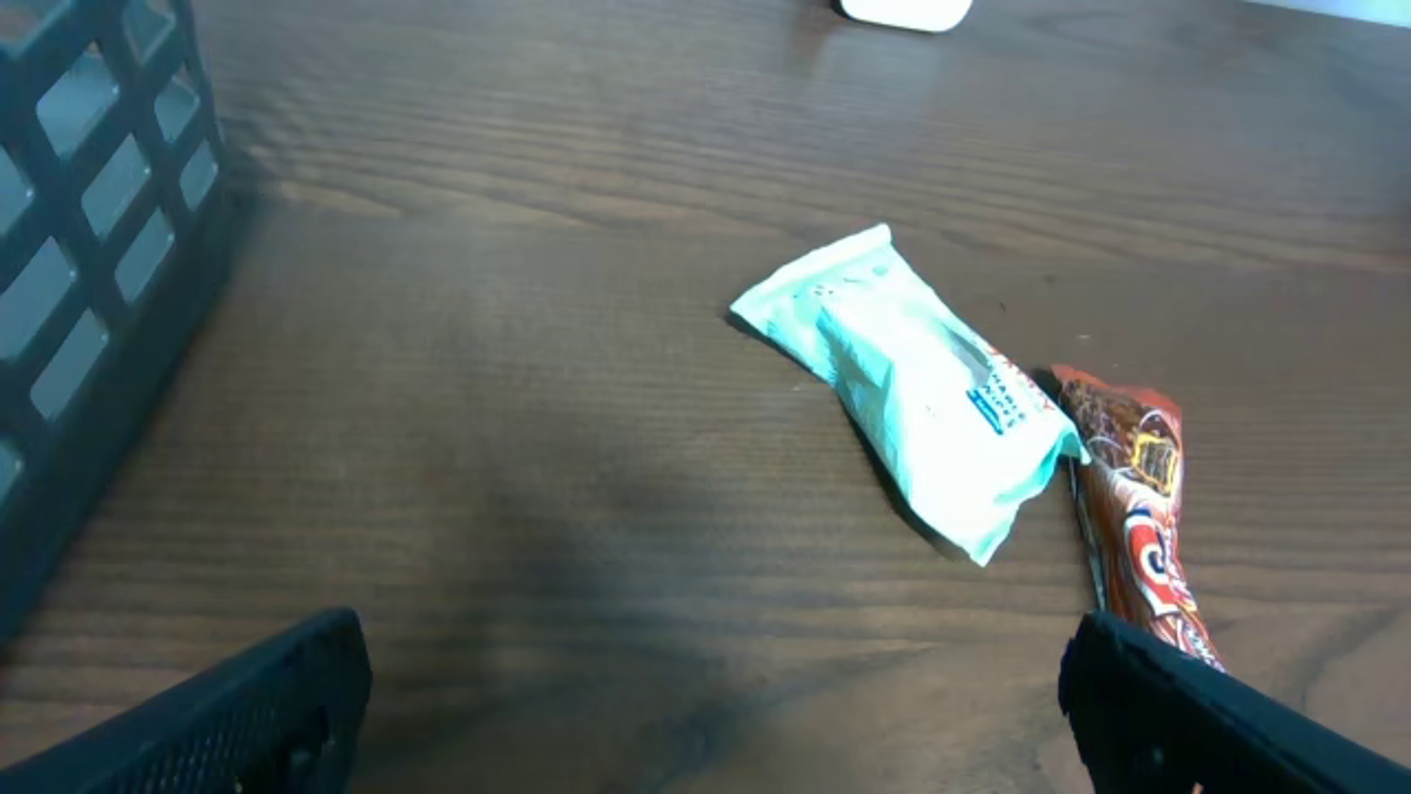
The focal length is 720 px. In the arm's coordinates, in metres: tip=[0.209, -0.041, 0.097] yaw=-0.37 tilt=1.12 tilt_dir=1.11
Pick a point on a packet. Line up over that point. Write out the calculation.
Packet: pixel (966, 431)
Going straight down, the gripper lands at: (618, 788)
Error right in the picture ≈ 0.100 m
Error up in the picture ≈ 0.103 m
Picture right, in the arm's axes = (cos(yaw), sin(yaw)) = (cos(-0.37), sin(-0.37)) = (0.932, -0.362)
Picture up, in the arm's axes = (-sin(yaw), cos(yaw)) = (0.362, 0.932)
Move = error right * picture right + error up * picture up = 0.100 * (0.932, -0.362) + 0.103 * (0.362, 0.932) = (0.130, 0.060) m
Goal = tip + move = (0.209, -0.041) + (0.130, 0.060) = (0.339, 0.019) m
Distance to move = sqrt(0.130^2 + 0.060^2) = 0.143 m
Lined up before moving (within 0.02 m)? 0.143 >= 0.02, so no
